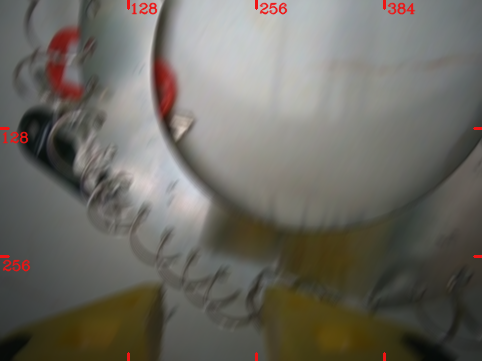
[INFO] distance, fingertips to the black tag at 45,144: 9 cm
